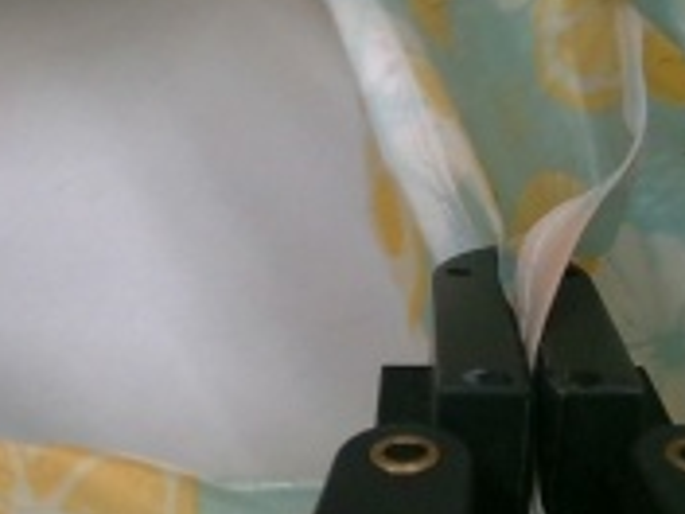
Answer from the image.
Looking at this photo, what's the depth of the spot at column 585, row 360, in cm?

8.1 centimeters

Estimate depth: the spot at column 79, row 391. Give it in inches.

6.5 inches

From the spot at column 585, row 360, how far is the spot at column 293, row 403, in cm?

9.0 centimeters

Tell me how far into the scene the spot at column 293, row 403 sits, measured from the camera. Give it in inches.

6.4 inches

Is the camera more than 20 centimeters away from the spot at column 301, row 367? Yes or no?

no

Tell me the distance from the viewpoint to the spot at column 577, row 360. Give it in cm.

8.1 centimeters

